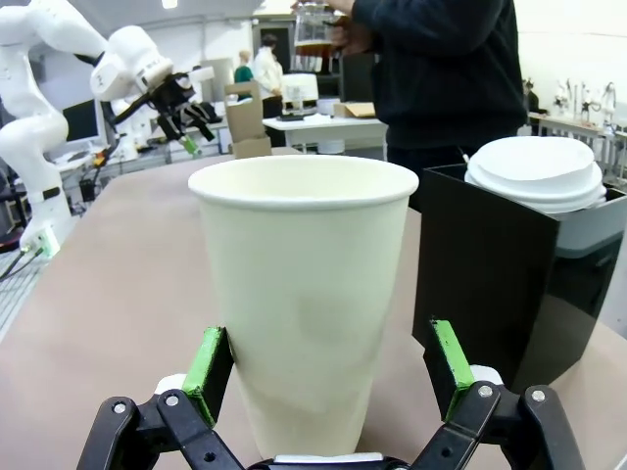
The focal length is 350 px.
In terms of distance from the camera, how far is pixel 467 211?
196mm

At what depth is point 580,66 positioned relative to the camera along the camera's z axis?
450.7 centimetres

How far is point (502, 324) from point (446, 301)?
0.054 m

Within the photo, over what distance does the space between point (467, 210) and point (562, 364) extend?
0.147 m

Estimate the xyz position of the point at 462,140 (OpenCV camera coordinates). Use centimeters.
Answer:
(26.7, -18.3, 58.7)

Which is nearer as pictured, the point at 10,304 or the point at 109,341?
the point at 109,341

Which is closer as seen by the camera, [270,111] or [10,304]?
[10,304]

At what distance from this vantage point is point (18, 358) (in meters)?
0.264

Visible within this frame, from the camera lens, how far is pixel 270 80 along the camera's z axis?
4.219 meters

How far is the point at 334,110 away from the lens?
2.222 m

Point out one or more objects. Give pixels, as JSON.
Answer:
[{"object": "cup", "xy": [305, 313]}]

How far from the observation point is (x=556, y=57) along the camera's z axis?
503.1cm

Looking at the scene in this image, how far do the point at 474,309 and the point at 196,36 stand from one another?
6935 millimetres

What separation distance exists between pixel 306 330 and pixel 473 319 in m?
0.151

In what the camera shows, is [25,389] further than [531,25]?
No

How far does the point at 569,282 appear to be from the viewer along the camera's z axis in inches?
6.46

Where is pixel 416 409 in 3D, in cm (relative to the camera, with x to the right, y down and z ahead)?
(7.0, 11.3, 21.7)

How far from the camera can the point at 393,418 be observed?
8.39 inches
